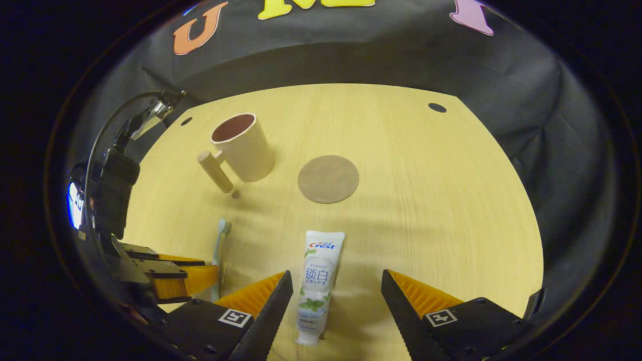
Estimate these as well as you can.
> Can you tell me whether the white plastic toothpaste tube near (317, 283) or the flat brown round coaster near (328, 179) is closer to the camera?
the white plastic toothpaste tube
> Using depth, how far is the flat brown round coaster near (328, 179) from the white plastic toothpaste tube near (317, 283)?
roughly 154 mm
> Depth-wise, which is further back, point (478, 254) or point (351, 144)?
point (351, 144)
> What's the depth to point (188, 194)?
roughly 281 mm
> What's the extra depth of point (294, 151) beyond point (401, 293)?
roughly 214 mm
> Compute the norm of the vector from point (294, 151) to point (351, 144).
roughly 95 mm
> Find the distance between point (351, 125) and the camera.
roughly 329 mm
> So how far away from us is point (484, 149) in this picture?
roughly 252 mm
